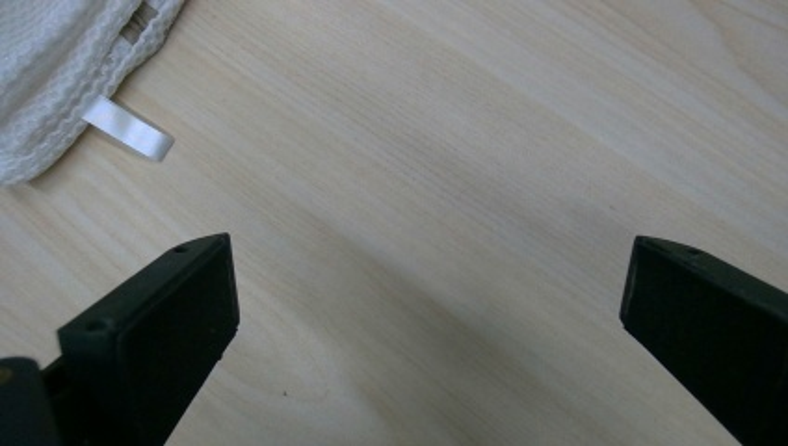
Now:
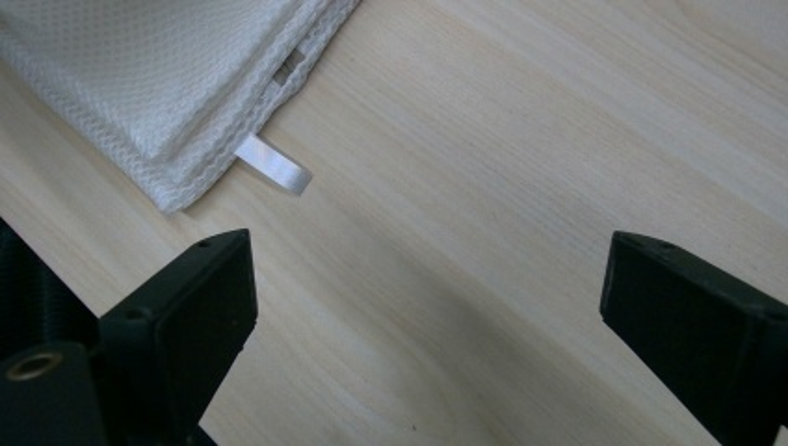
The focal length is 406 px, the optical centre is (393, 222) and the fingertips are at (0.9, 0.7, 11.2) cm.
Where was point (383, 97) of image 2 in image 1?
[247, 55]
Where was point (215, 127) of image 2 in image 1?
[54, 88]
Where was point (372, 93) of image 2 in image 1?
[235, 51]
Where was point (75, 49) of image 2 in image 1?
out of view
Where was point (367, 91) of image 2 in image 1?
[230, 49]
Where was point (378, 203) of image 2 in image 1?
[243, 165]
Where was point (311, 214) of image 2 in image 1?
[173, 180]
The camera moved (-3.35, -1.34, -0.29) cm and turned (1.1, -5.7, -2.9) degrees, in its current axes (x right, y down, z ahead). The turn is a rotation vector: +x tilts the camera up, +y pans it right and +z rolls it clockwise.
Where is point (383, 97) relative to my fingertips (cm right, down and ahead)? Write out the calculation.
In image 1: (247, 55)
Lens distortion: small
With the camera's turn undone = (247, 55) rotated by (-1.1, 5.7, 2.9) degrees = (300, 63)
Parallax in x = 300 - 383 = -83 px
Pixels from centre = 300 - 393 = -93 px
Depth = (focal length × move right - pixels from centre × move ahead) / parallax = (406 × (-3.35) - (-93) × (-0.29)) / (-83) = (-1360.1 - 26.97) / (-83) = -1387.07 / (-83) = 16.7 cm
Right of the camera = (x - centre x) × depth / focal length = (383 - 393) × 16.7 / 406 = -0.4 cm
Down from the camera = (y - centre y) × depth / focal length = (97 - 222) × 16.7 / 406 = -5.1 cm
Offset = (right, down, depth) - fingertips = (-0.4, -5.1, 16.7) - (0.9, 0.7, 11.2) = (-1.3, -5.8, 5.5) cm
If I closed now, would that point be between the fingertips? no
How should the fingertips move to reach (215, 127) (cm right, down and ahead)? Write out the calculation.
In image 1: (54, 88)
Lens distortion: small
With the camera's turn undone = (54, 88) rotated by (-1.1, 5.7, 2.9) degrees = (125, 91)
Parallax in x = 125 - 215 = -90 px
Pixels from centre = 125 - 393 = -268 px
Depth = (focal length × move right - pixels from centre × move ahead) / parallax = (406 × (-3.35) - (-268) × (-0.29)) / (-90) = (-1360.1 - 77.72) / (-90) = -1437.82 / (-90) = 16.0 cm
Right of the camera = (x - centre x) × depth / focal length = (215 - 393) × 16.0 / 406 = -7.0 cm
Down from the camera = (y - centre y) × depth / focal length = (127 - 222) × 16.0 / 406 = -3.7 cm
Offset = (right, down, depth) - fingertips = (-7.0, -3.7, 16.0) - (0.9, 0.7, 11.2) = (-7.9, -4.4, 4.8) cm
If I closed now, would that point be between the fingertips? no
